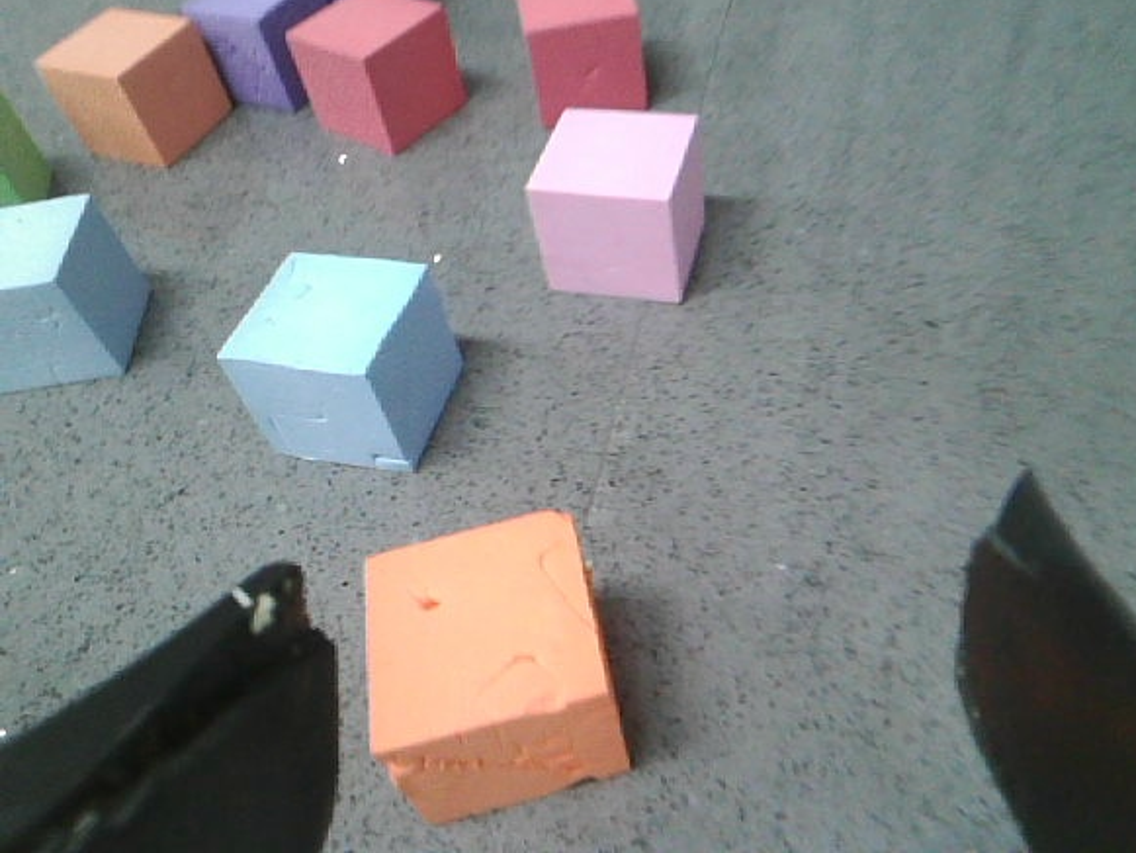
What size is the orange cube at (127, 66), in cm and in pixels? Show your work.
Actual size ~ 8.9 cm
Endpoints: (94, 17), (184, 152)
Apparent size = sqrt((184 - 94)**2 + (152 - 17)**2) = 162 px
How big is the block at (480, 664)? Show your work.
Actual size ~ 8.1 cm
Endpoints: (447, 537), (517, 802)
Apparent size = sqrt((517 - 447)**2 + (802 - 537)**2) = 274 px
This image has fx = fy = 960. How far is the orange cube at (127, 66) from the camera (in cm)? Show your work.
Distance from the camera = focal length * actual size / apparent size = 960 * 8.9 / 162 = 52.7 cm
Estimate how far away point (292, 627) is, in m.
0.107
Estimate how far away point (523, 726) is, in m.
0.257
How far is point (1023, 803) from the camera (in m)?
0.101
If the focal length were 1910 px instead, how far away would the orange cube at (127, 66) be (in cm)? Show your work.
Distance from the camera = focal length * actual size / apparent size = 1910 * 8.9 / 162 = 104.9 cm
